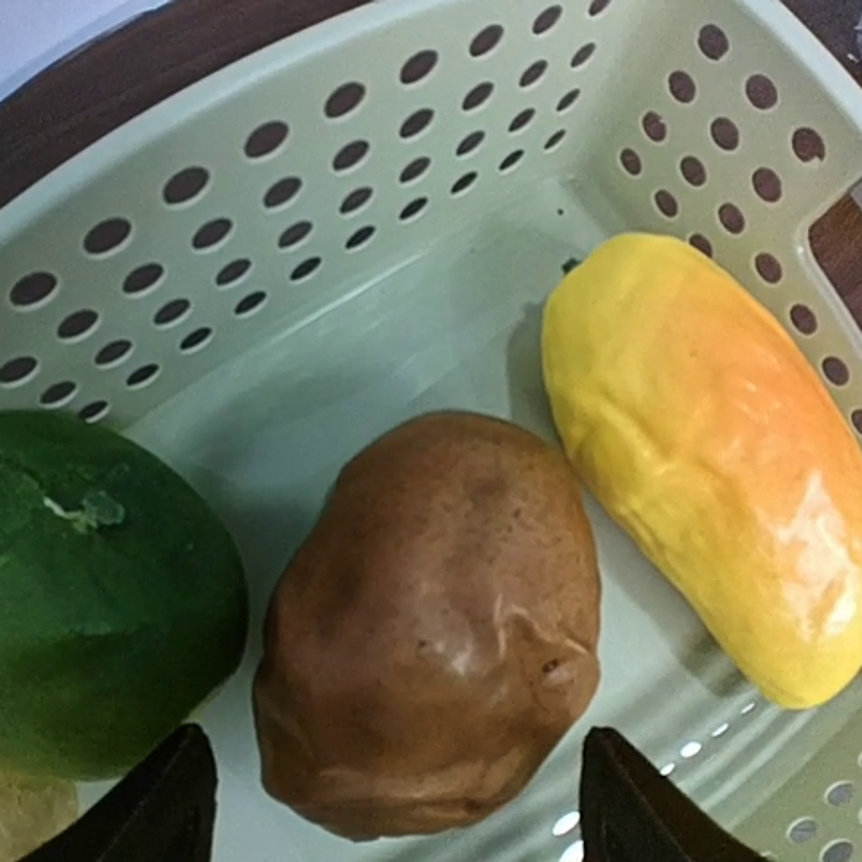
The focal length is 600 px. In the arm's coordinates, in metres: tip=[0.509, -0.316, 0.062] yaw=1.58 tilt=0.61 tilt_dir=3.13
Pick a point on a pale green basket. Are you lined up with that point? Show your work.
Pale green basket: at (313, 252)
Going straight down, the gripper lands at: (397, 762)
Gap right in the image: about -0.019 m
Gap up in the image: about 0.101 m
Image right, in the arm's axes = (cos(yaw), sin(yaw)) = (cos(1.58), sin(1.58)) = (-0.009, 1.000)
Image up, in the arm's axes = (-sin(yaw), cos(yaw)) = (-1.000, -0.009)
Move = gap right * image right + gap up * image up = -0.019 * (-0.009, 1.000) + 0.101 * (-1.000, -0.009) = (-0.101, -0.020) m
Target = tip + move = (0.509, -0.316) + (-0.101, -0.020) = (0.408, -0.336) m
Length of the move = sqrt((-0.101)^2 + (-0.020)^2) = 0.103 m
Lined up (within 0.02 m)? 0.103 >= 0.02, so no
